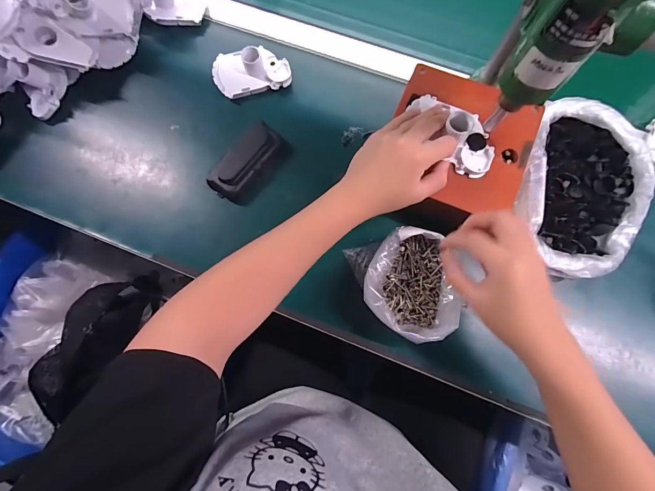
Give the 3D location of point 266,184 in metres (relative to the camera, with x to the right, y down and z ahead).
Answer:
(-0.077, -0.078, 0.423)

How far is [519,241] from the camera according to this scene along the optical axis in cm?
27.1

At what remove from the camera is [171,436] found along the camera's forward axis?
0.758 ft

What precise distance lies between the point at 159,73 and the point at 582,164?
1.841 ft

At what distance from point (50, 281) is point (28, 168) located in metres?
0.23

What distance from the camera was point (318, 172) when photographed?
0.43 m

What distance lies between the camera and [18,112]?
43.5 cm

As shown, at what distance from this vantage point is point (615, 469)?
0.26 meters

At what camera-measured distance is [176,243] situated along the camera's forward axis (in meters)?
0.42

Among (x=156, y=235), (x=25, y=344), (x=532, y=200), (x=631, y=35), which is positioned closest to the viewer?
(x=631, y=35)

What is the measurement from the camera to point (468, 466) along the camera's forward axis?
20.26 inches

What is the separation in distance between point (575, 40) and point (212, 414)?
0.36 metres

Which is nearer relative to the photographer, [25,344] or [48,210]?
[48,210]

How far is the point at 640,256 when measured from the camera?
39.1cm

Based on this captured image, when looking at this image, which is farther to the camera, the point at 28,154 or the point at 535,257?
the point at 28,154

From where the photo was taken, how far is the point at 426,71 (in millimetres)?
381

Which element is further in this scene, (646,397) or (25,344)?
(25,344)

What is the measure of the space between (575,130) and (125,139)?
563mm

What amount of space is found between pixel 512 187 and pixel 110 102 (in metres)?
0.52

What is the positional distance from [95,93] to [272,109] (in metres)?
0.24

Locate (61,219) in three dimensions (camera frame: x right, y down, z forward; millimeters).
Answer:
(-334, -33, 421)

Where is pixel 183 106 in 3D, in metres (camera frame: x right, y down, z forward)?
(-0.197, -0.191, 0.459)

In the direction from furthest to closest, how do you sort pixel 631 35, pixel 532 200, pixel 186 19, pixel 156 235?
pixel 186 19, pixel 156 235, pixel 532 200, pixel 631 35
